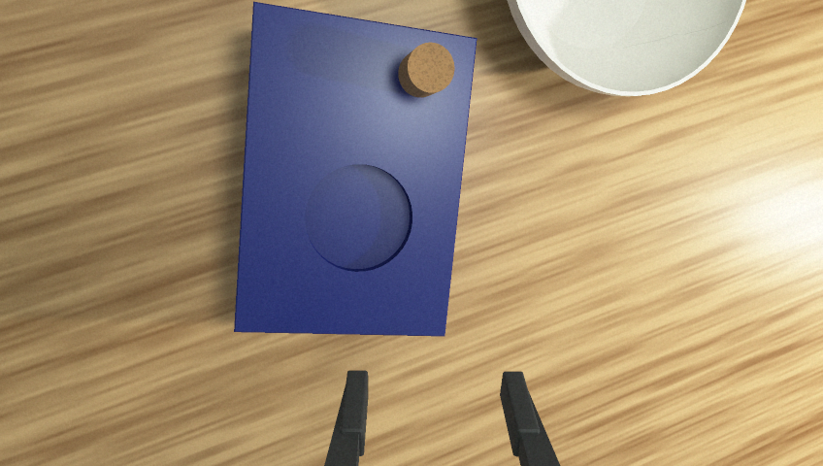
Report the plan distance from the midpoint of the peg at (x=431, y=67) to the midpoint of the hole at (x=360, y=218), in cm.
6 centimeters
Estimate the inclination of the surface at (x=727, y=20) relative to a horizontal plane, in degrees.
83 deg
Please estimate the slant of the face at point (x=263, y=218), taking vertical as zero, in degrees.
90 deg
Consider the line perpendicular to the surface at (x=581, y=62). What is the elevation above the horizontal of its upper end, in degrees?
50 deg
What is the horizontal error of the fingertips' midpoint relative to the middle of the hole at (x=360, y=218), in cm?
4 centimeters
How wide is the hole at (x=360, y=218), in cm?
4 centimeters
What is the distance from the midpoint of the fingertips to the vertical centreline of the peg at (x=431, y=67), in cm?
9 centimeters
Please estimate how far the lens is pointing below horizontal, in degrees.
75 deg
